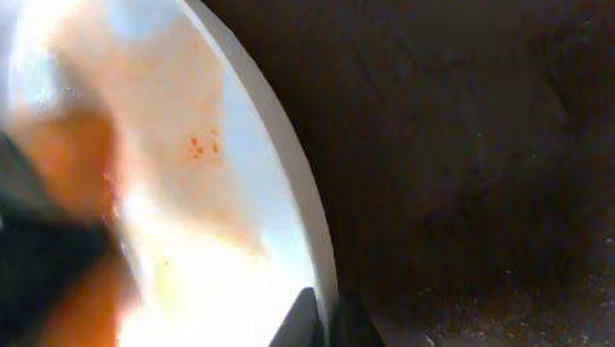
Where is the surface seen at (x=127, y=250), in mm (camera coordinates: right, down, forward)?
(-63, 27, 154)

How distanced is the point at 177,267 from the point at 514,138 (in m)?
0.11

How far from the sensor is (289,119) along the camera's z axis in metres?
0.11

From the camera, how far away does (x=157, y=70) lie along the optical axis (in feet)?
0.41

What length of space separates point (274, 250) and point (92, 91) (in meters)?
0.09

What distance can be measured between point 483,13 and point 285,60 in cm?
4.7

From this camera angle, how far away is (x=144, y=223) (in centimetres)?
14.5

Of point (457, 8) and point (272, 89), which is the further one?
point (272, 89)

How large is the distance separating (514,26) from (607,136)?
24mm

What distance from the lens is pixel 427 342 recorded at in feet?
0.32

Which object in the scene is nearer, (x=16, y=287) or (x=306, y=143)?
(x=306, y=143)

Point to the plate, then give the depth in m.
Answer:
[136,156], 0.140 m

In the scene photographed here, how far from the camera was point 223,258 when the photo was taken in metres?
0.13

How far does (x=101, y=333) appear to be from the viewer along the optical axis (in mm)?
155

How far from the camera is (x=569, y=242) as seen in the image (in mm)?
75

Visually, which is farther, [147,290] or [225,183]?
[147,290]

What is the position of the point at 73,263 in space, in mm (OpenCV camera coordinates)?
(-81, 31, 152)

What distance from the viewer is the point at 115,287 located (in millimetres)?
155
